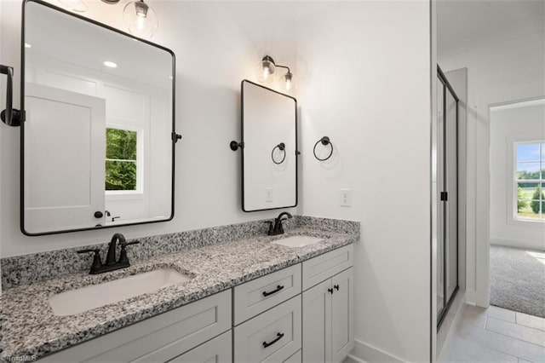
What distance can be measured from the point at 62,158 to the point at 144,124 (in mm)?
385

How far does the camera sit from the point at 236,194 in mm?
1809

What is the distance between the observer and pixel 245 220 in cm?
188

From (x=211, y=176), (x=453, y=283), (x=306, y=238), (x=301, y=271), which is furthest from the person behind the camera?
(x=453, y=283)

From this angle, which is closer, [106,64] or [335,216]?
[106,64]

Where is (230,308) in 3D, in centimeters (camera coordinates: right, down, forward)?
(-17, 51, 106)

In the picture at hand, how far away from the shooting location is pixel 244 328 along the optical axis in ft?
3.64

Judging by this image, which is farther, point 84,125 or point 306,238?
point 306,238

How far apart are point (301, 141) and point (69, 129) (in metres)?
1.57

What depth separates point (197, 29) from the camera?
5.27 ft

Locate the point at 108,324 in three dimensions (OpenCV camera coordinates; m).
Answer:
(-0.46, 0.40, 0.74)

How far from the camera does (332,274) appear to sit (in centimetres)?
164

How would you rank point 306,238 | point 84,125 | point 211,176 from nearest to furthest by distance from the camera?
1. point 84,125
2. point 211,176
3. point 306,238

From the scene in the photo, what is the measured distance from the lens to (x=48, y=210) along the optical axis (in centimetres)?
107

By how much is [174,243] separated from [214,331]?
1.96ft

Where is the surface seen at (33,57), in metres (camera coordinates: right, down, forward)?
(-0.94, -0.49, 1.04)

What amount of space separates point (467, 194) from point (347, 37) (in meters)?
2.08

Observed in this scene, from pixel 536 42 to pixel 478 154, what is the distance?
114 cm

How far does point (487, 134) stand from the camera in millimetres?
2627

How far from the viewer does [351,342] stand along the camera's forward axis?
1.81 metres

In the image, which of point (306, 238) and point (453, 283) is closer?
point (306, 238)

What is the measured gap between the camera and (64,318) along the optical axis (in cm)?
76

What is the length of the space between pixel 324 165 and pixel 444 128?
1233 mm
